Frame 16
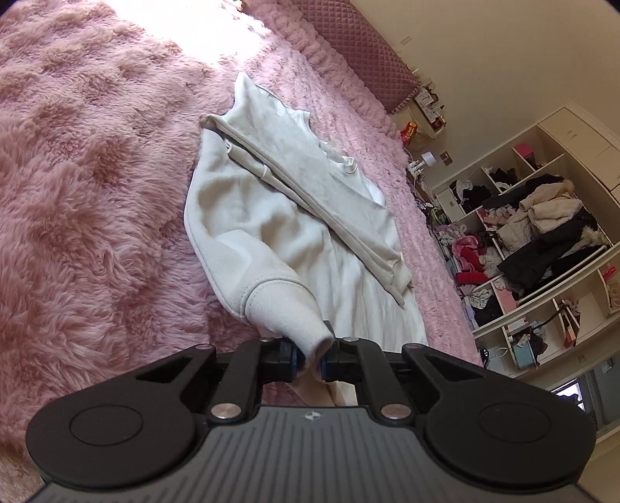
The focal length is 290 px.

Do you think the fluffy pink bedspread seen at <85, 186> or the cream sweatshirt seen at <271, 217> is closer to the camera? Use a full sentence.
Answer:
The nearer to the camera, of the fluffy pink bedspread seen at <85, 186> and the cream sweatshirt seen at <271, 217>, is the fluffy pink bedspread.
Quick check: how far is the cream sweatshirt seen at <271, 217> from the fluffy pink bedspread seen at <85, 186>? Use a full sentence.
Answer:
The distance from the cream sweatshirt seen at <271, 217> to the fluffy pink bedspread seen at <85, 186> is 19.5 centimetres.
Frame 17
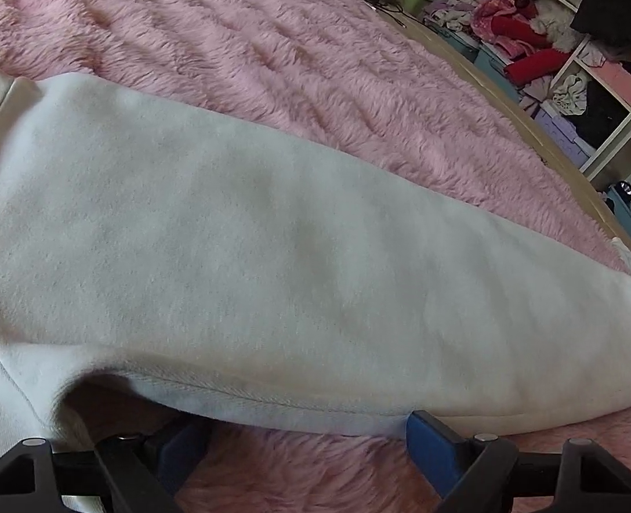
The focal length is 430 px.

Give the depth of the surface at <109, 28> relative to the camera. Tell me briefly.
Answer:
The surface at <109, 28> sits 28.6 centimetres from the camera.
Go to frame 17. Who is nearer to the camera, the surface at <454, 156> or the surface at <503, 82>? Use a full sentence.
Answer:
Of the surface at <454, 156> and the surface at <503, 82>, nearest the camera position is the surface at <454, 156>.
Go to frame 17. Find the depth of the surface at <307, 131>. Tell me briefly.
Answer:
The surface at <307, 131> sits 27.0 centimetres from the camera.
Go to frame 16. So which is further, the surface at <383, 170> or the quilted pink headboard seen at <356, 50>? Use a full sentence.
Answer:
Comparing the surface at <383, 170> with the quilted pink headboard seen at <356, 50>, the object at greater depth is the quilted pink headboard seen at <356, 50>.
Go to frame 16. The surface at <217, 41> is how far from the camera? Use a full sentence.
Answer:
The estimated depth of the surface at <217, 41> from the camera is 47.3 centimetres.
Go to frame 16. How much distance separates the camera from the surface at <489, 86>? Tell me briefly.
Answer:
The surface at <489, 86> is at a depth of 199.7 centimetres.
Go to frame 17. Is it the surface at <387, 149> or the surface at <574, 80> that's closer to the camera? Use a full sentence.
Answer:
Comparing the surface at <387, 149> with the surface at <574, 80>, the nearer to the camera is the surface at <387, 149>.
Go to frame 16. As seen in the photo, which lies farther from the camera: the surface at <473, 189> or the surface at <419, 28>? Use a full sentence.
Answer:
Depth comparison of the surface at <473, 189> and the surface at <419, 28>: the farther is the surface at <473, 189>.
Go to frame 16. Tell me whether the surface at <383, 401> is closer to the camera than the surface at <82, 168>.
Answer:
yes
